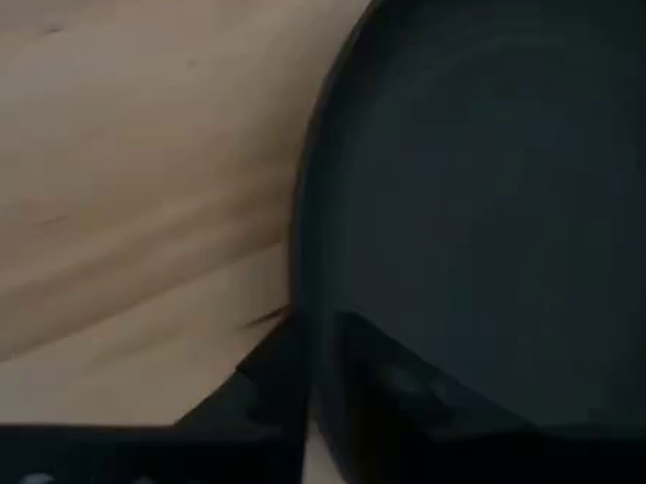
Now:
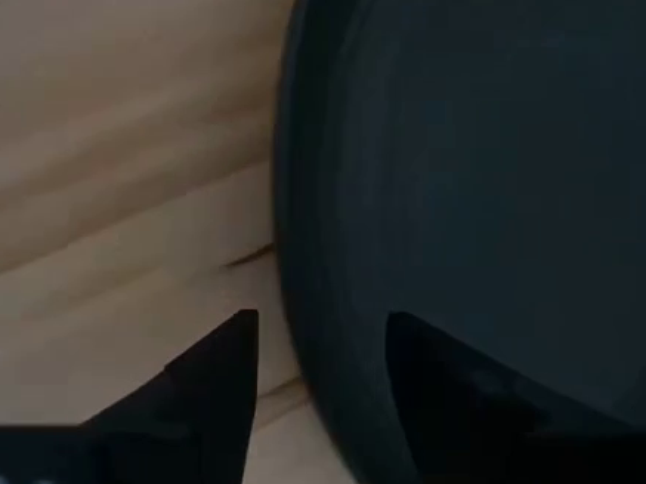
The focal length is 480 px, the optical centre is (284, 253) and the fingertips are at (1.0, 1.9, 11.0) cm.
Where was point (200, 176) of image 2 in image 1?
[226, 257]
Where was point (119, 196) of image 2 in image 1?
[165, 271]
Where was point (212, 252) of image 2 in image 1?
[234, 314]
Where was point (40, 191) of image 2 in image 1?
[109, 268]
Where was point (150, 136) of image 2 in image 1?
[189, 227]
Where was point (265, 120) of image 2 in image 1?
[280, 211]
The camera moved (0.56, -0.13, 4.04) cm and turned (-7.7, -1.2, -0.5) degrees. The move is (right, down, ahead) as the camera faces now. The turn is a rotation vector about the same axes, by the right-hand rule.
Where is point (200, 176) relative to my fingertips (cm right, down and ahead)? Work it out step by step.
In image 1: (226, 257)
Lens distortion: small
Corrected for the turn = (226, 257) rotated by (7.7, 1.2, 0.5) degrees = (236, 192)
Parallax in x = 236 - 200 = 36 px
Pixels from centre = 236 - 284 = -48 px
Depth = (focal length * move right - pixels from centre * move ahead) / parallax = (480 * 0.56 - (-48) * 4.04) / 36 = (268.8 - (-193.92)) / 36 = 462.72 / 36 = 12.9 cm
Right of the camera = (x - centre x) * depth / focal length = (200 - 284) * 12.9 / 480 = -2.3 cm
Down from the camera = (y - centre y) * depth / focal length = (176 - 253) * 12.9 / 480 = -2.1 cm
From the fingertips = (right, down, depth) - fingertips = (-2.3, -2.1, 12.9) - (1.0, 1.9, 11.0) = (-3.3, -4.0, 1.9) cm
Between the fingers? no
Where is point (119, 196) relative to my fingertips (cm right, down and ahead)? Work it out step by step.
In image 1: (165, 271)
Lens distortion: small
Corrected for the turn = (165, 271) rotated by (7.7, 1.2, 0.5) degrees = (175, 205)
Parallax in x = 175 - 119 = 56 px
Pixels from centre = 175 - 284 = -109 px
Depth = (focal length * move right - pixels from centre * move ahead) / parallax = (480 * 0.56 - (-109) * 4.04) / 56 = (268.8 - (-440.36)) / 56 = 709.16 / 56 = 12.7 cm
Right of the camera = (x - centre x) * depth / focal length = (119 - 284) * 12.7 / 480 = -4.4 cm
Down from the camera = (y - centre y) * depth / focal length = (196 - 253) * 12.7 / 480 = -1.5 cm
From the fingertips = (right, down, depth) - fingertips = (-4.4, -1.5, 12.7) - (1.0, 1.9, 11.0) = (-5.4, -3.4, 1.7) cm
Between the fingers? no
